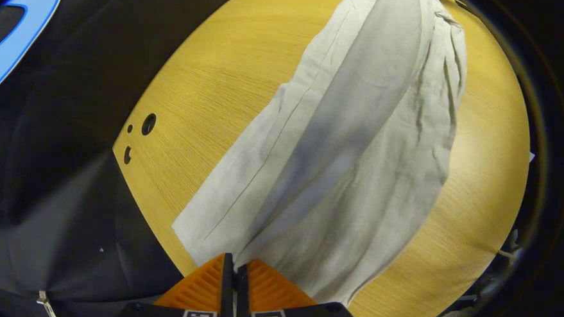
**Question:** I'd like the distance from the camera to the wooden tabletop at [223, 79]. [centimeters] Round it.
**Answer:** 33 cm

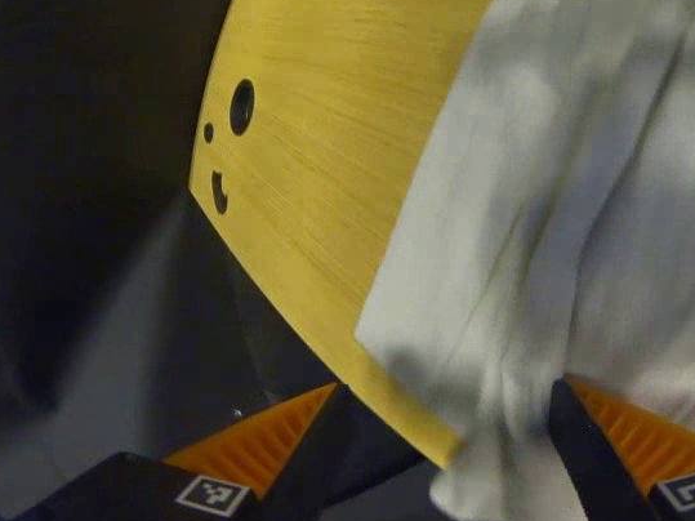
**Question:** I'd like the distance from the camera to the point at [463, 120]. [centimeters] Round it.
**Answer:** 16 cm

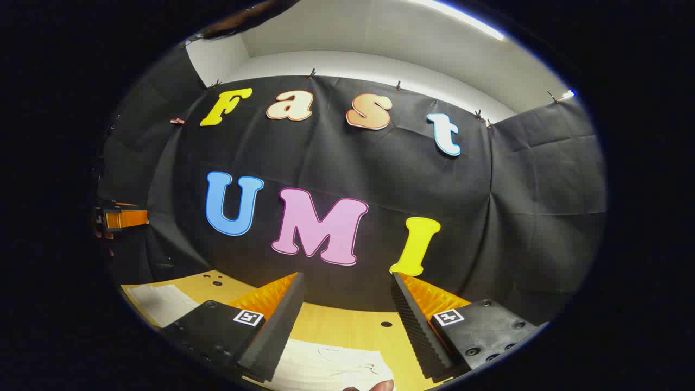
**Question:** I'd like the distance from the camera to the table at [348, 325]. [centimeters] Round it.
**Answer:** 62 cm

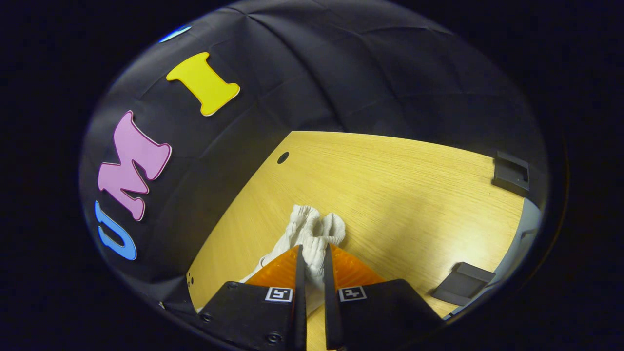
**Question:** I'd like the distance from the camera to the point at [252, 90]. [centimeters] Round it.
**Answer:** 44 cm

